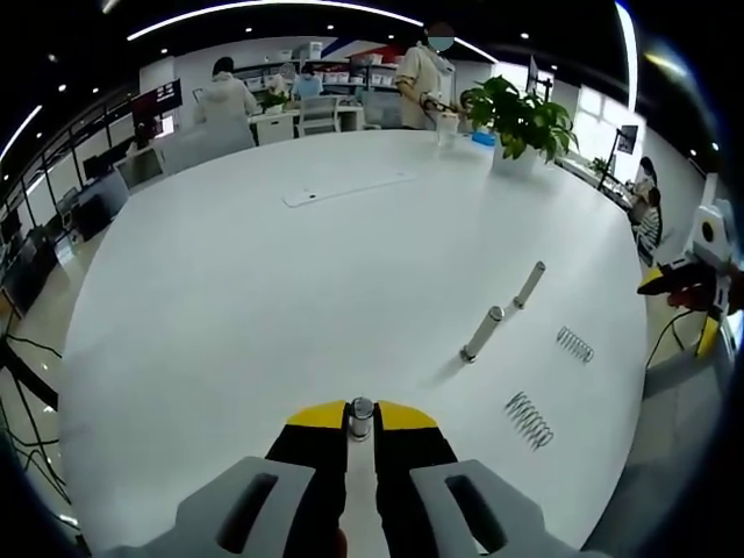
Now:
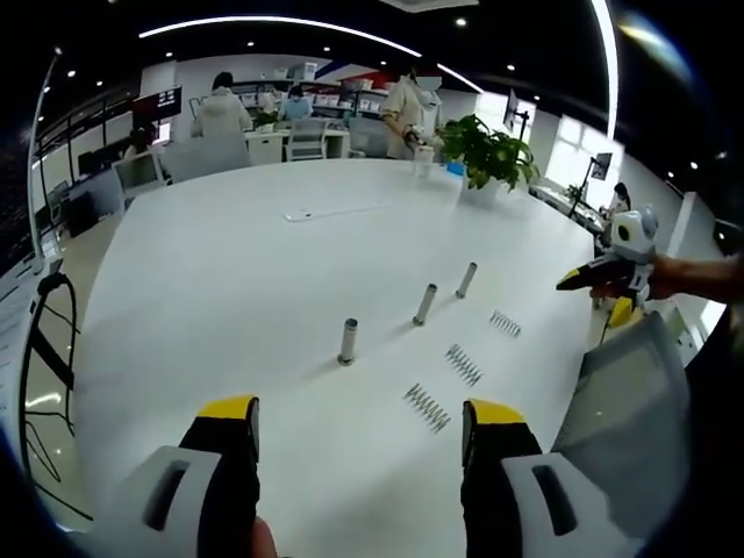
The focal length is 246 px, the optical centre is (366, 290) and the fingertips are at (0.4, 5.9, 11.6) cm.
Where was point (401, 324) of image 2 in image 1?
[447, 361]
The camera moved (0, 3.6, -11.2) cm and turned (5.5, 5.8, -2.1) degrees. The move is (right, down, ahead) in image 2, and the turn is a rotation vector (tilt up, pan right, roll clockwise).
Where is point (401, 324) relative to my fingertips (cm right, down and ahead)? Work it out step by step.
Same point in image 1: (447, 361)
Lens distortion: small
Without the rotation = (447, 361) rotated by (-5.5, -5.8, 2.1) degrees = (419, 388)
Parallax in y = 388 - 324 = 64 px
Pixels from centre = 388 - 290 = 98 px
Depth = (focal length * move down - pixels from centre * move ahead) / parallax = (246 * 3.6 - 98 * (-11.2)) / 64 = (885.6 - (-1097.6)) / 64 = 1983.2 / 64 = 31.0 cm
Right of the camera: about 4.5 cm
Down from the camera: about 4.5 cm
Offset = (right, down, depth) - fingertips = (4.5, 4.5, 31.0) - (0.4, 5.9, 11.6) = (4.1, -1.4, 19.4) cm
Between the fingers? no
